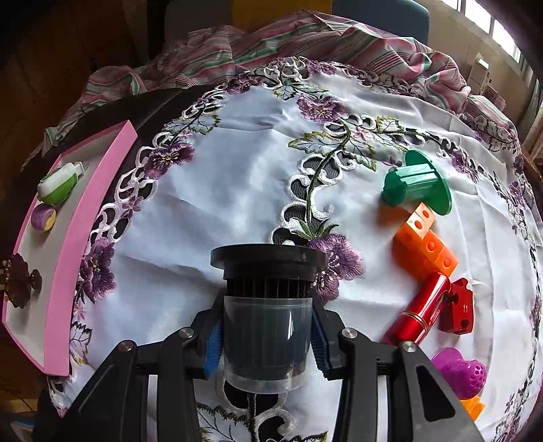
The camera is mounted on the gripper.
### What is the depth value of pixel column 248, row 201? A rough figure will do.
Approx. 7 inches.

### At what distance from the camera does pixel column 284, row 73 appear? A rough figure will do.
Approx. 11 inches.

### Is pixel column 434, row 253 nearer than 2.4 inches to the camera or not? (yes/no)
No.

### Is pixel column 139, row 364 nearer the camera than pixel column 197, row 381 is? (yes/no)
Yes.

### How far away from the viewer does pixel column 226, row 170 sit? A rough figure will do.
Approx. 7 inches.

